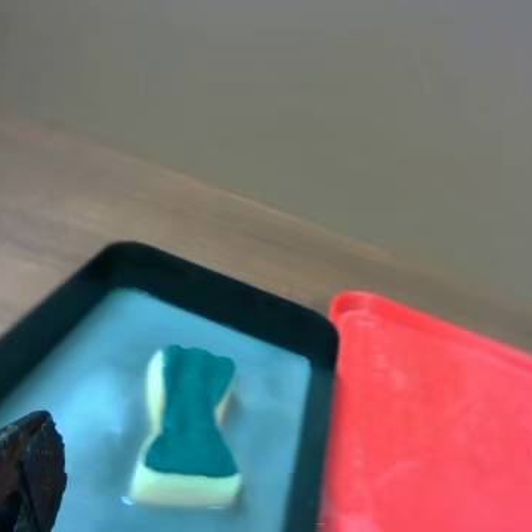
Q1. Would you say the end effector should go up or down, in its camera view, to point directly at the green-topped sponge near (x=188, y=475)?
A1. down

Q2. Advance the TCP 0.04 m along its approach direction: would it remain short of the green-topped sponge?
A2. yes

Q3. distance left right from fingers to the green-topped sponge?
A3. left 0.057 m

